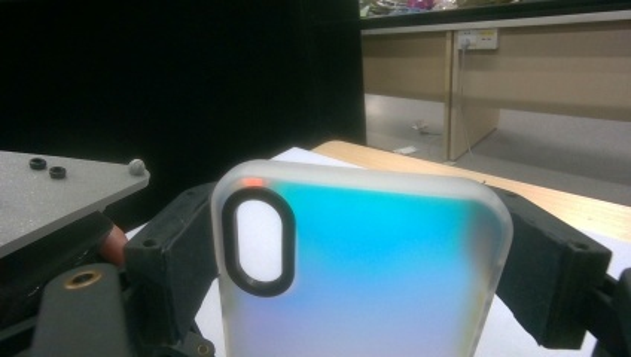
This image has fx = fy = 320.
What depth would a depth sensor at the camera report for the phone case near x=372, y=268, in metres? Answer: 0.079 m
Can you tell how far the spot at pixel x=490, y=97 is from the camera, in metres? Answer: 1.496 m
Estimate depth: the spot at pixel x=579, y=307. In metres, please. Answer: 0.074 m
So how far away from us is the spot at pixel x=378, y=34 in this picture, in metres? Answer: 1.730 m
Checking: how far is the spot at pixel x=545, y=39 from my camera right now, in metres? Answer: 1.246 m
